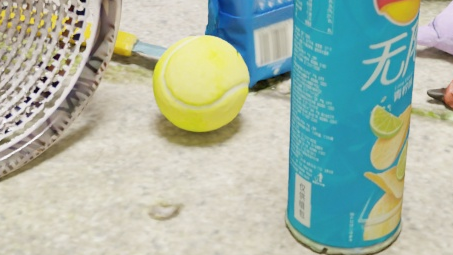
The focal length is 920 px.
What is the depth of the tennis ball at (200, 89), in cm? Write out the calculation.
Endpoints: (152, 83), (249, 83)
True size ≈ 6.5 cm
Size in pixels = 249 - 152 = 97 px
Distance from the camera = focal length * true size / size in pixels = 920 * 6.5 / 97 = 61.6 cm
